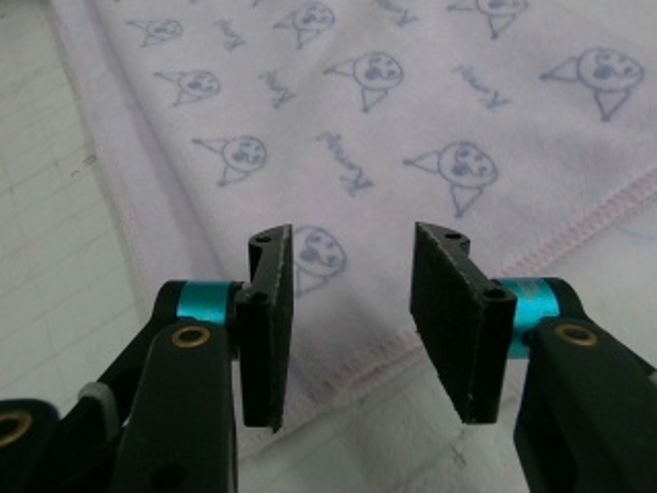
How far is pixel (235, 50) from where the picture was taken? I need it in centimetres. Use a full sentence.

The distance from the camera to pixel (235, 50) is 22.5 cm.

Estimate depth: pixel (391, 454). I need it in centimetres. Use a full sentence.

Relative to the camera, pixel (391, 454) sits at a depth of 12.4 cm.

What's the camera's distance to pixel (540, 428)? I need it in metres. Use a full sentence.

The estimated depth of pixel (540, 428) from the camera is 0.070 m.

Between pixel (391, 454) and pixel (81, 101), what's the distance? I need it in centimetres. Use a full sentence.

The straight-line distance between pixel (391, 454) and pixel (81, 101) is 22.4 cm.

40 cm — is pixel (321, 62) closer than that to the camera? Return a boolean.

True

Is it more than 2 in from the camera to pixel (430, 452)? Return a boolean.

True

